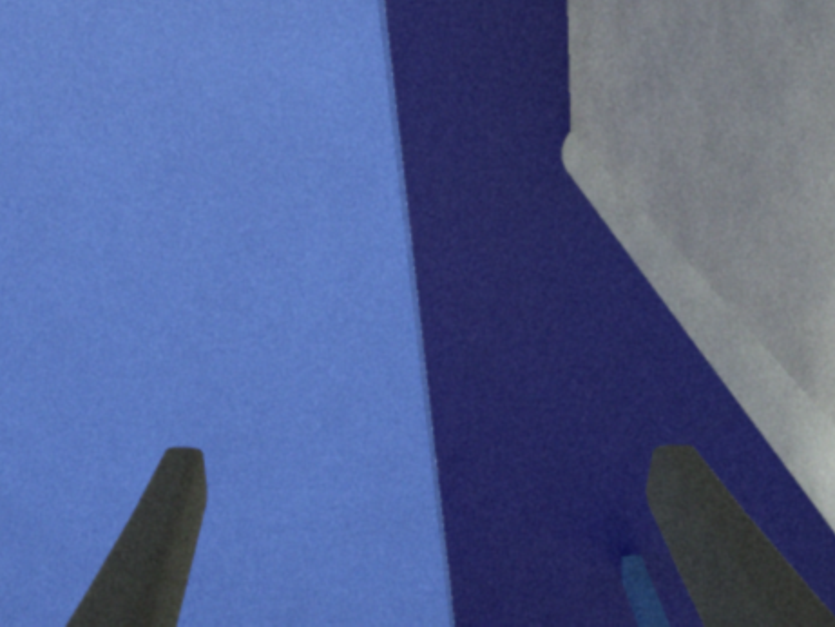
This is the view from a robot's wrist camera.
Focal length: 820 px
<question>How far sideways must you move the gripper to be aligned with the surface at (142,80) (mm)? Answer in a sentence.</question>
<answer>With respect to the gripper tips, the lateral displacement of the surface at (142,80) is 78 millimeters left.</answer>
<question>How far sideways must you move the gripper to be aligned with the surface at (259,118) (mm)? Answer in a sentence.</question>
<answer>With respect to the gripper tips, the lateral displacement of the surface at (259,118) is 42 millimeters left.</answer>
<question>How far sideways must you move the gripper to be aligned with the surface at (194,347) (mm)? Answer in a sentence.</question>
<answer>With respect to the gripper tips, the lateral displacement of the surface at (194,347) is 69 millimeters left.</answer>
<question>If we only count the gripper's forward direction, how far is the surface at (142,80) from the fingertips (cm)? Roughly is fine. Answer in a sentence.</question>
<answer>Only counting the approach direction, the surface at (142,80) is forward of the fingertip plane by 15 centimeters.</answer>
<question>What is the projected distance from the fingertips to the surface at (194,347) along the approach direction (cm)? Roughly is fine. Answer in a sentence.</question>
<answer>Along where the gripper points, the separation between its tips and the surface at (194,347) is 14 centimeters.</answer>
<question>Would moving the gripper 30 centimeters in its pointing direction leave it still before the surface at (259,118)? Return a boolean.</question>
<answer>false</answer>
